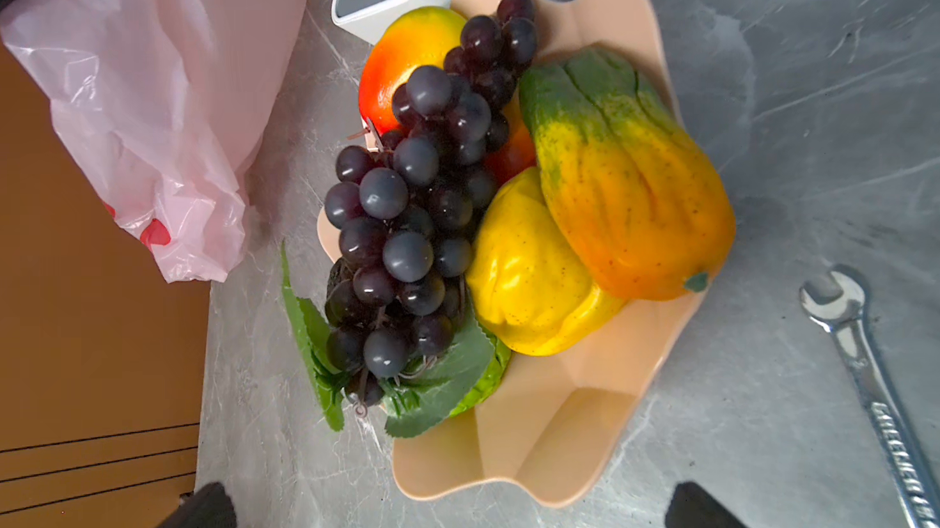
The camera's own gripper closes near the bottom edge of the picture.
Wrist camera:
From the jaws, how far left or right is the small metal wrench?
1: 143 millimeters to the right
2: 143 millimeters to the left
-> 1
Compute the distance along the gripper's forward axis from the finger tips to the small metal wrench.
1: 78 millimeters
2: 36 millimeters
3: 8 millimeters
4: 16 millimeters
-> 1
